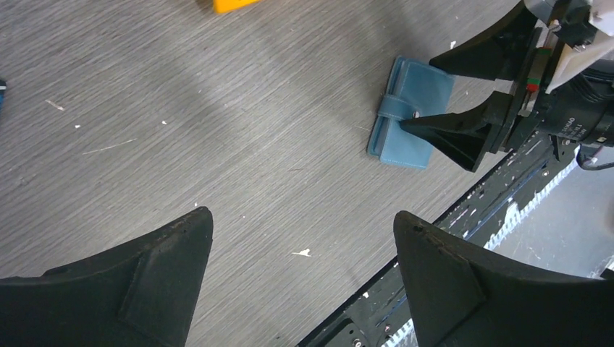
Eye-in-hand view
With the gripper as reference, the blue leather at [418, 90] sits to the right.
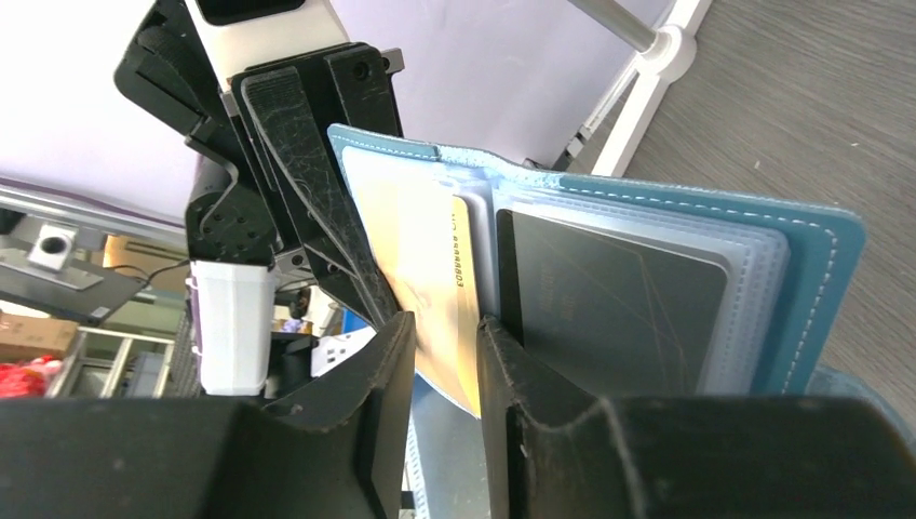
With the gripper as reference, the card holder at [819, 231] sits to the right.
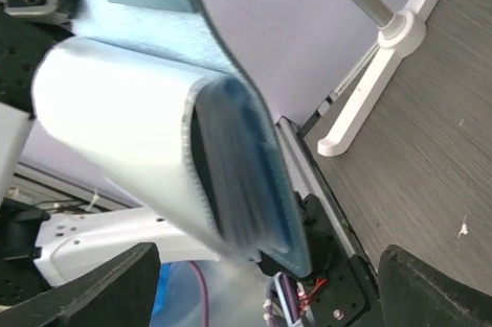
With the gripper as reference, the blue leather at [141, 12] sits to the left.
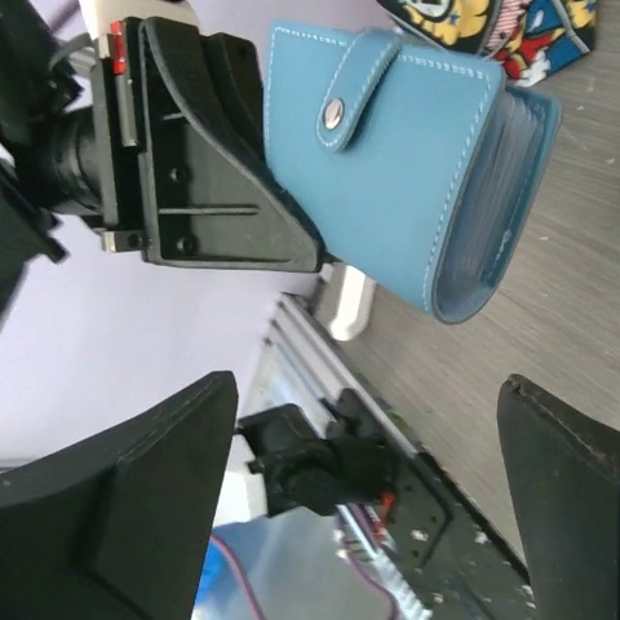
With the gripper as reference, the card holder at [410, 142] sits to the right.
